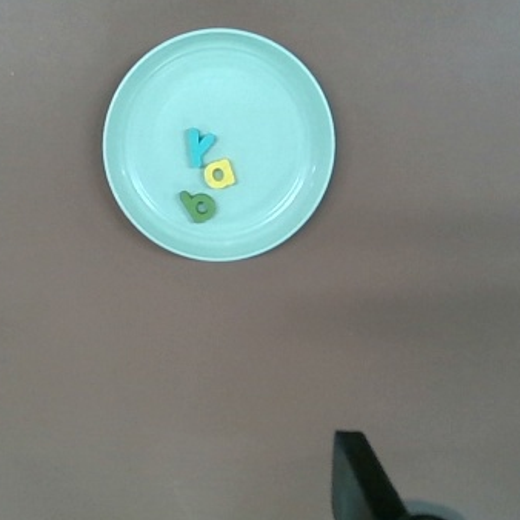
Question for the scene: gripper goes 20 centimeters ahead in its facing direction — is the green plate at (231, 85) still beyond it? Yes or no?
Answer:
Yes
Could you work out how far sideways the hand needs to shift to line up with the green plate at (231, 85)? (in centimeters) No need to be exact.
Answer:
4 centimeters to the right to line up with the green plate at (231, 85).
